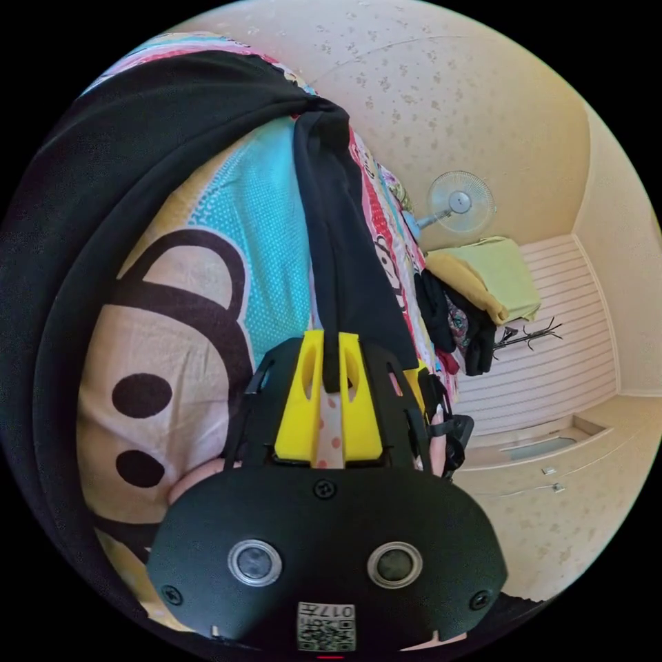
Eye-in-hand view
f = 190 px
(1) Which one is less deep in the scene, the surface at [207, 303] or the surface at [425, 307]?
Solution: the surface at [207, 303]
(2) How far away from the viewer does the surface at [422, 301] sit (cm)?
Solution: 66 centimeters
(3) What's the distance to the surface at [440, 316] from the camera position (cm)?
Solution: 63 centimeters
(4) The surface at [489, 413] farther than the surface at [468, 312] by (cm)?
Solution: 115 centimeters
